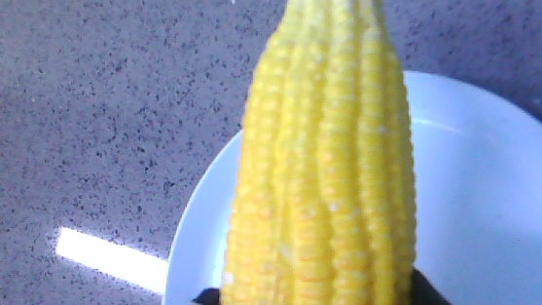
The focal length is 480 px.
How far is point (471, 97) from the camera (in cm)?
17.0
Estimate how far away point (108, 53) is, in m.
0.307
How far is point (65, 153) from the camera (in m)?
0.308
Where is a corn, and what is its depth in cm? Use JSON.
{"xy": [316, 291], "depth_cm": 9.1}
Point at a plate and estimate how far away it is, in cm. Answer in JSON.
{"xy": [520, 228], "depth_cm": 16.6}
